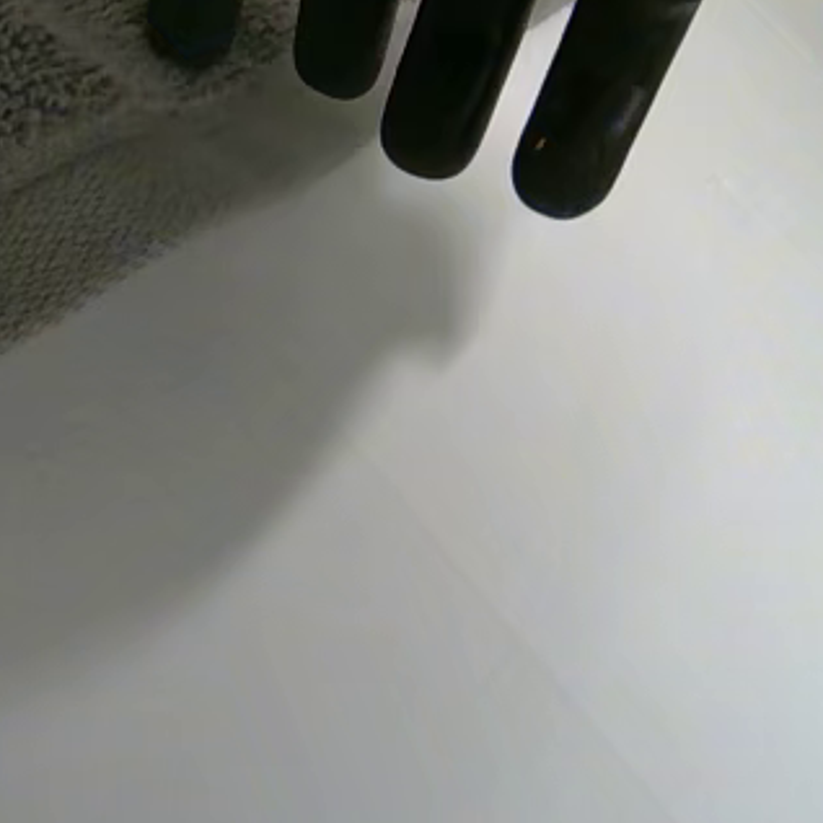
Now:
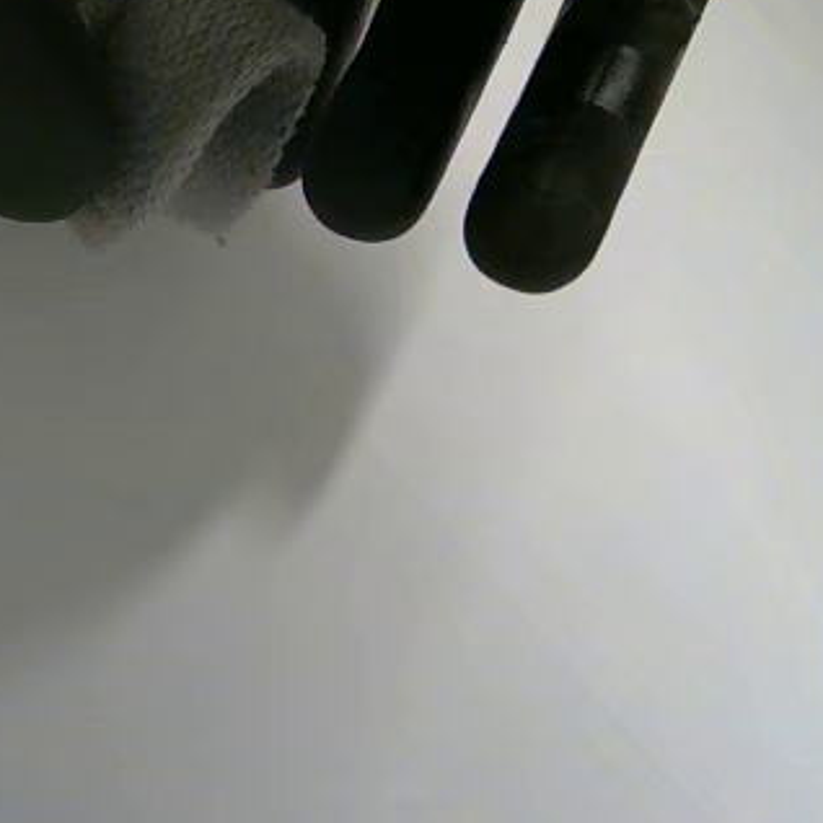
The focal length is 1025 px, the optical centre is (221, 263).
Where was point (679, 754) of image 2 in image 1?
out of view
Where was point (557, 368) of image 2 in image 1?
[789, 601]
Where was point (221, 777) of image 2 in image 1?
out of view
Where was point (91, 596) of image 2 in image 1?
out of view
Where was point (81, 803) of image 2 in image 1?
out of view
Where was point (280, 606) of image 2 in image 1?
out of view
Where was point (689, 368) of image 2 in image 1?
out of view
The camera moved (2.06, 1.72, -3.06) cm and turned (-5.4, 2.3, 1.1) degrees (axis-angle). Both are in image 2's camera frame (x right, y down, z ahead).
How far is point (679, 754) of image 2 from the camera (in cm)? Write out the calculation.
Same point in image 1: out of view, so can't triangulate
Depth ≈ 17.2 cm
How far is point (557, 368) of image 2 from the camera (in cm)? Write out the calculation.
Same point in image 1: (789, 601)
Lens distortion: small
Without the rotation = (789, 601) rotated by (5.4, -2.3, -1.1) degrees = (728, 481)
Parallax in x = 728 − 557 = 171 px
Pixels from centre = 728 − 221 = 507 px
Depth = (focal length × move right − pixels from centre × move ahead) / parallax = (1025 × 2.06 − 507 × (-3.06)) / 171 = (2111.5 − (-1551.42)) / 171 = 3662.92 / 171 = 21.4 cm
